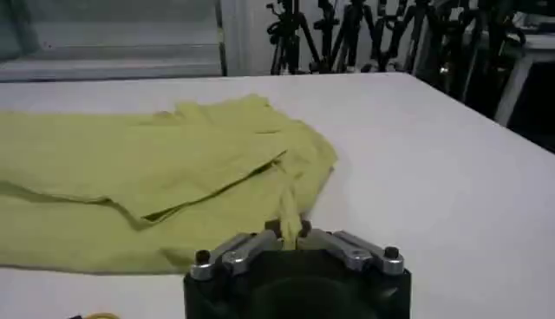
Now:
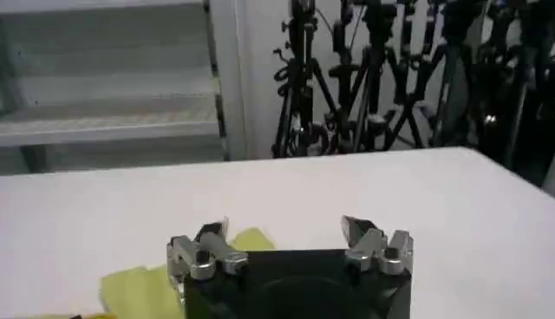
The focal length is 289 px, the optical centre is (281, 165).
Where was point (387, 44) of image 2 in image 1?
[364, 3]
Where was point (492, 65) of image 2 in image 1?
[450, 23]
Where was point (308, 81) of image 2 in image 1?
[295, 31]
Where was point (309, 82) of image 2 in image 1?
[296, 32]
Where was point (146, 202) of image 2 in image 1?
[179, 93]
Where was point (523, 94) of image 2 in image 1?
[475, 54]
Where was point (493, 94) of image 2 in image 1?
[453, 52]
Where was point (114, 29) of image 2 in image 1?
out of view
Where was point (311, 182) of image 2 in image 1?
[292, 86]
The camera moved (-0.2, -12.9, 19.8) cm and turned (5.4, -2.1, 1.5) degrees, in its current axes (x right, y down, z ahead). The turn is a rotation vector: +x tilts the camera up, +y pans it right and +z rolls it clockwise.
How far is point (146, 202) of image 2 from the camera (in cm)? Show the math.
In image 1: (179, 93)
Lens distortion: small
With the camera's turn undone = (179, 93) rotated by (-5.4, 2.1, -1.5) degrees = (191, 124)
Disparity in y = 124 - 202 = -78 px
Pixels from centre = 124 - 165 = -41 px
Depth = (focal length * move down - pixels from centre * move ahead) / disparity = (289 * (-12.9) - (-41) * 19.8) / (-78) = (-3728.1 - (-811.8)) / (-78) = -2916.3 / (-78) = 37.4 cm
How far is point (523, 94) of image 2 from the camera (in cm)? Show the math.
In image 1: (475, 54)
Lens distortion: small
With the camera's turn undone = (475, 54) rotated by (-5.4, 2.1, -1.5) degrees = (482, 77)
Disparity in x = 482 - 523 = -41 px
Pixels from centre = 482 - 281 = 201 px
Depth = (focal length * move right - pixels from centre * move ahead) / disparity = (289 * (-0.2) - 201 * 19.8) / (-41) = (-57.8 - 3979.8) / (-41) = -4037.6 / (-41) = 98.5 cm
